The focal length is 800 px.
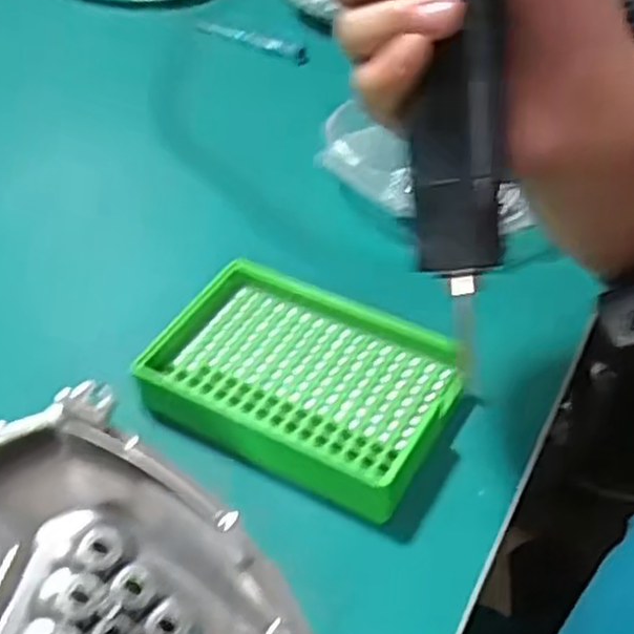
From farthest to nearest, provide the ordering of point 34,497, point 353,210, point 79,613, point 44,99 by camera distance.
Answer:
point 44,99 > point 353,210 > point 34,497 > point 79,613

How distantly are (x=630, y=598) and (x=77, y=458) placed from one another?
0.665 feet

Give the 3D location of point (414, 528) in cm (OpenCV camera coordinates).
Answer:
(4.3, 9.3, 34.3)

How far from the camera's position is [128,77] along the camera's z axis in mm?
644

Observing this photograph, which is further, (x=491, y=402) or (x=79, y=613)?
(x=491, y=402)

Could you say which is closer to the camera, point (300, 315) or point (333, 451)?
point (333, 451)

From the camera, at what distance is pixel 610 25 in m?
0.286

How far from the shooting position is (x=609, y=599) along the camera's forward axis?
0.294m

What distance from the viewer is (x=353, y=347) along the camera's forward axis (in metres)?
0.399

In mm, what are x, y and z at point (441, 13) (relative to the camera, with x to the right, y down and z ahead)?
(40, -97, 264)

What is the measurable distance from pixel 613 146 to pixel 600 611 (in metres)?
0.176

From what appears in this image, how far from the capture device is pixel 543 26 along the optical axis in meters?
0.281

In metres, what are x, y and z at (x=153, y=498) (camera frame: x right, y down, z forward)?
(-0.056, 0.063, 0.270)

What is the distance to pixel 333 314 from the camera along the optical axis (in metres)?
0.408

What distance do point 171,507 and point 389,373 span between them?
5.88 inches

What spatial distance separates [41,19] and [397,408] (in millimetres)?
508

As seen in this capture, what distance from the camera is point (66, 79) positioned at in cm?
63.7

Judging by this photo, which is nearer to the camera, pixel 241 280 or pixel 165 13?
pixel 241 280

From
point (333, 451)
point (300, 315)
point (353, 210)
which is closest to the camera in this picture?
point (333, 451)

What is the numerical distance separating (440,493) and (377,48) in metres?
0.191

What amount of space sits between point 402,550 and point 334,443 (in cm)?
5.6

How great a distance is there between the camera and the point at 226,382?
386 mm

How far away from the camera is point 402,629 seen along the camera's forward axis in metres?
0.314
